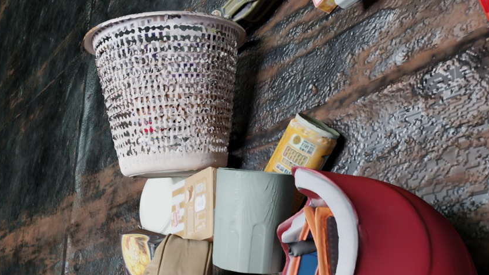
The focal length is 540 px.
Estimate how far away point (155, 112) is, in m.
0.875
